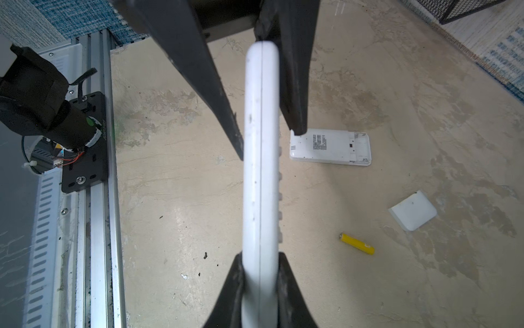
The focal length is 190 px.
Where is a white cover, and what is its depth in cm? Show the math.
Location: (412, 214)
Opposite edges: (397, 222), (429, 201)
Span in the image = sqrt((429 - 397)**2 + (222 - 201)**2) = 38 px
Physical span ~ 5.5 cm
Distance = focal length * physical span / span in the image = 190 * 5.5 / 38 = 27.5 cm
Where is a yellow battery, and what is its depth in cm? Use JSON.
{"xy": [357, 243], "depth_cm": 24.8}
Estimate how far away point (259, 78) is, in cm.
8.2
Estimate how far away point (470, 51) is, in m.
0.39
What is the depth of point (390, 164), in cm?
29.7
